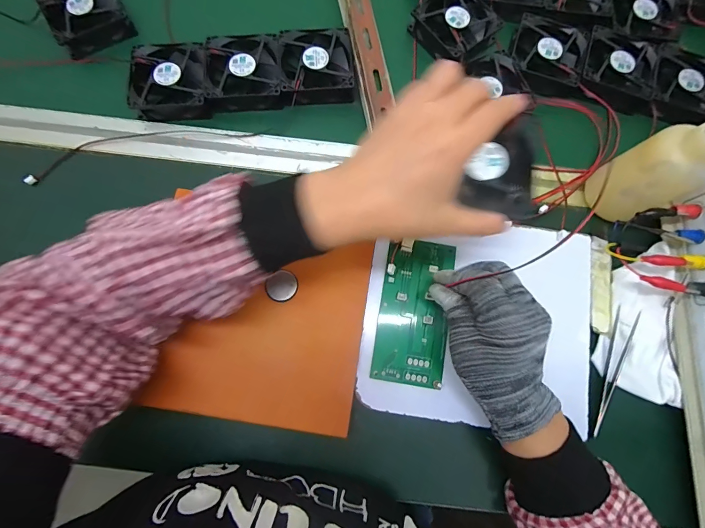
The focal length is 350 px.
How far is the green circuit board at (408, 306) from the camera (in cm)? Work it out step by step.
Edge pixels: (427, 241), (406, 384)
Real size ≈ 13.5 cm
Size in the image = √((427 - 406)² + (384 - 241)²) = 145 px
Distance = focal length × real size / size in the image = 350 × 13.5 / 145 = 32.6 cm
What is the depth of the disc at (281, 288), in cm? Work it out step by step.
Edge pixels: (264, 286), (298, 286)
Real size ≈ 3.1 cm
Size in the image = 298 - 264 = 34 px
Distance = focal length × real size / size in the image = 350 × 3.1 / 34 = 31.9 cm
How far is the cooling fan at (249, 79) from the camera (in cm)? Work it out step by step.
Edge pixels: (206, 72), (282, 73)
Real size ≈ 8.5 cm
Size in the image = √((282 - 206)² + (73 - 72)²) = 76 px
Distance = focal length × real size / size in the image = 350 × 8.5 / 76 = 39.1 cm
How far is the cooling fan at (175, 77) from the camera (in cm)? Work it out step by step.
Edge pixels: (128, 83), (208, 83)
Real size ≈ 8.9 cm
Size in the image = 208 - 128 = 80 px
Distance = focal length × real size / size in the image = 350 × 8.9 / 80 = 38.9 cm
